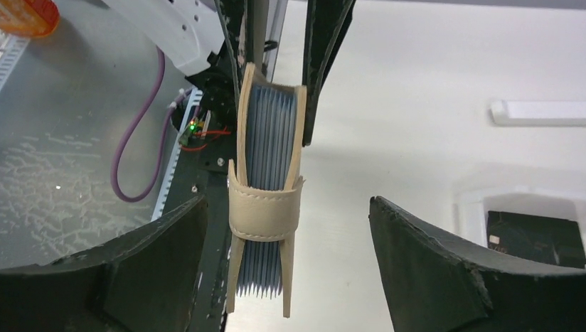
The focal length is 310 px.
Estimate depth: pixel (98,274).
Answer: Approximately 6.4 centimeters.
From where this photo was taken, how far away is pixel (476,299)?
Answer: Approximately 6.3 centimeters.
Which is farther from the spot the photo was taken from, pixel (398,23) or pixel (488,141)?
Answer: Pixel (398,23).
Tell me how far into the scene pixel (505,63) sits, measured from the camera.
Answer: Approximately 49.3 centimeters.
Tell me the distance from the camera to pixel (486,136).
Answer: Approximately 44.8 centimeters.
